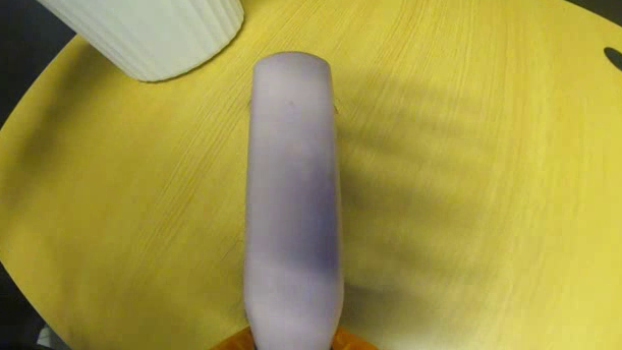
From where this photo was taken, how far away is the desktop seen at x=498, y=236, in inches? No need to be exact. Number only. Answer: 6
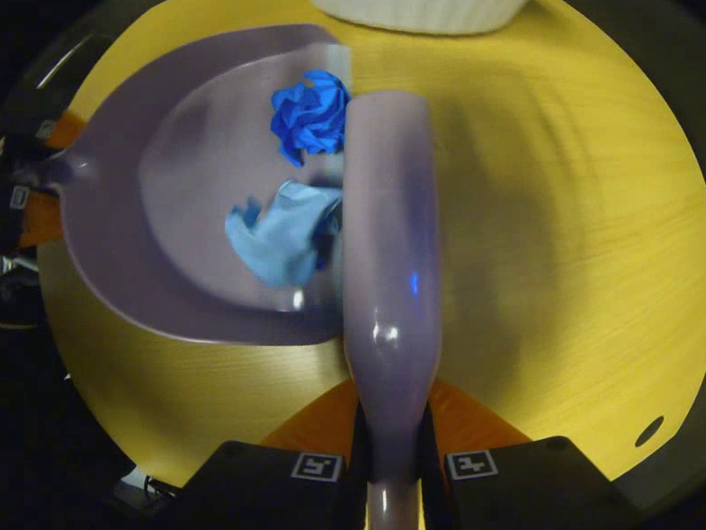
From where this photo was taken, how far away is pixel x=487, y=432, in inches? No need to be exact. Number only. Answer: 3
